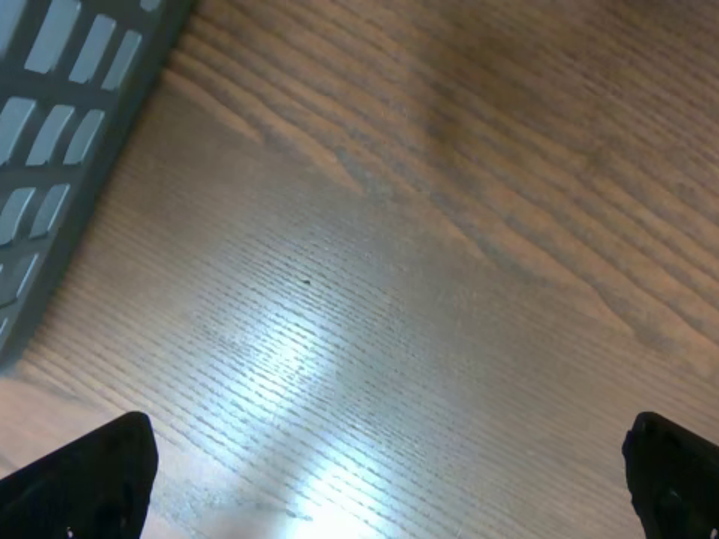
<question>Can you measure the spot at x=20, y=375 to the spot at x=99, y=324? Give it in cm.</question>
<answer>My estimate is 6.2 centimeters.</answer>
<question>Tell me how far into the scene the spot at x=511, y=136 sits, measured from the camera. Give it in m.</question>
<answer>I'd estimate 0.240 meters.</answer>
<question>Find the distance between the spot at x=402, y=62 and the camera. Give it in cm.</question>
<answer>24.1 centimeters or so.</answer>
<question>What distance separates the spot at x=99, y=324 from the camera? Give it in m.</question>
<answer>0.283 meters.</answer>
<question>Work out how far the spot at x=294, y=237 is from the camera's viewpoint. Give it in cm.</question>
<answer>The spot at x=294, y=237 sits about 26.1 centimeters away.</answer>
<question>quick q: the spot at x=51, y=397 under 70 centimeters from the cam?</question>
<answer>Yep</answer>
